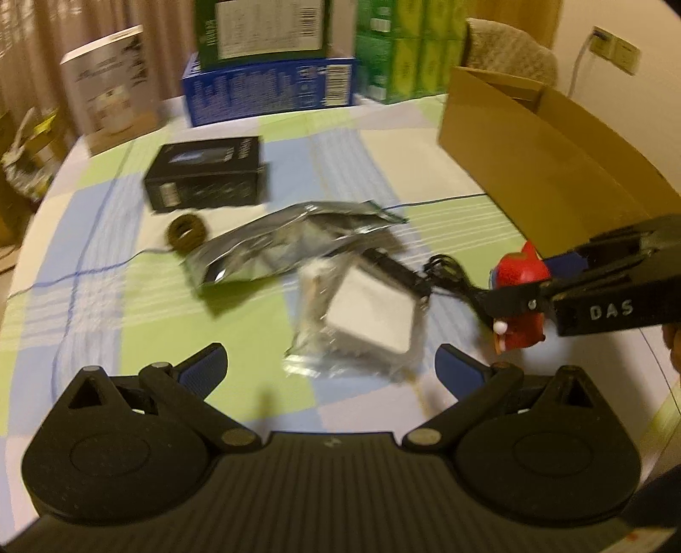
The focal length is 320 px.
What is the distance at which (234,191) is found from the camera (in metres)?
0.308

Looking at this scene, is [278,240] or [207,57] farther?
[207,57]

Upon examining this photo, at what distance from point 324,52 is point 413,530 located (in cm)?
53.3

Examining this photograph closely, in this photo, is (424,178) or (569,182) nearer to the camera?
(569,182)

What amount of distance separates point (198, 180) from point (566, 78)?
3.441 feet

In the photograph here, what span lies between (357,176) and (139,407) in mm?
339

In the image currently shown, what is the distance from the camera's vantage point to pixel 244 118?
0.457 m

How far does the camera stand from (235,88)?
1.358 ft

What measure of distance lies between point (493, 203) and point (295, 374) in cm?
30.8

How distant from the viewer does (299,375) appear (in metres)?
0.216

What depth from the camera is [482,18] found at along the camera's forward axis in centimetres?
54.4

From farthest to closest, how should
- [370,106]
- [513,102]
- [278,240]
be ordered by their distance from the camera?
[370,106]
[513,102]
[278,240]

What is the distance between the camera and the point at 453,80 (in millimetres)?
349

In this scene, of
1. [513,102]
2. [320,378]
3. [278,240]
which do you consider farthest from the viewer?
[513,102]

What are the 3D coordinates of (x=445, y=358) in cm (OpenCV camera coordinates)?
(4.8, 3.7, 12.5)

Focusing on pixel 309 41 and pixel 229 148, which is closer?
pixel 229 148

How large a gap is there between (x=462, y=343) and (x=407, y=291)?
6.5 centimetres

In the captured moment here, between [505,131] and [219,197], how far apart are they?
323mm

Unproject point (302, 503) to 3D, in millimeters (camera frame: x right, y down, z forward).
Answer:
(-5, 39, 43)

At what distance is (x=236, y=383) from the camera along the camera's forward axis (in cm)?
20.9

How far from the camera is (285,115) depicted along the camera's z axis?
463 millimetres

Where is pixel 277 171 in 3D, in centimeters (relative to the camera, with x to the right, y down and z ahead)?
(-6.6, -11.8, 36.6)

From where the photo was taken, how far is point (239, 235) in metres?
0.235
